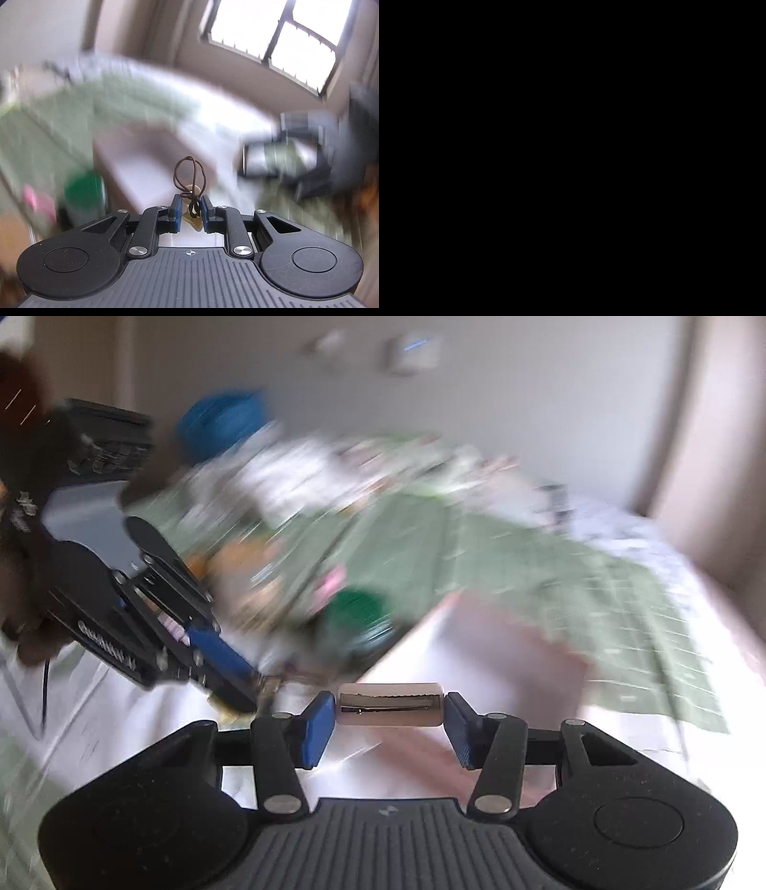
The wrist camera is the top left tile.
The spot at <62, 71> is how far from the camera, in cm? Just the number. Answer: 69.7
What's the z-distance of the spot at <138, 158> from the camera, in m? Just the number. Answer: 0.415
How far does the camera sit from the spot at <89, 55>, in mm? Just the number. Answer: 1028
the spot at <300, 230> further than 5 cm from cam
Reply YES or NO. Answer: YES
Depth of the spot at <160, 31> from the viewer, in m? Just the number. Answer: 1.454
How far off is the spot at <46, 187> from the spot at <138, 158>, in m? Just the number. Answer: 0.230
